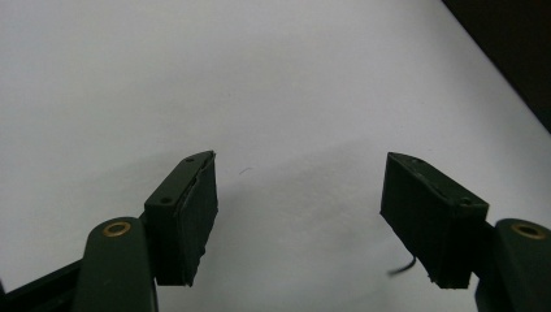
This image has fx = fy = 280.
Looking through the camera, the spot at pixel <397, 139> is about 13.4cm away.
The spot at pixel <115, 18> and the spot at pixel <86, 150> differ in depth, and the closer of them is the spot at pixel <86, 150>.
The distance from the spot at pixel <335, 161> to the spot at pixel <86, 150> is 11.0cm.
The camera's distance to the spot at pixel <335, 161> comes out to 12.8cm.
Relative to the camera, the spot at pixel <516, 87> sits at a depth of 14.5cm.
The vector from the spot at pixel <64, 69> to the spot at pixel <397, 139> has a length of 16.3cm.
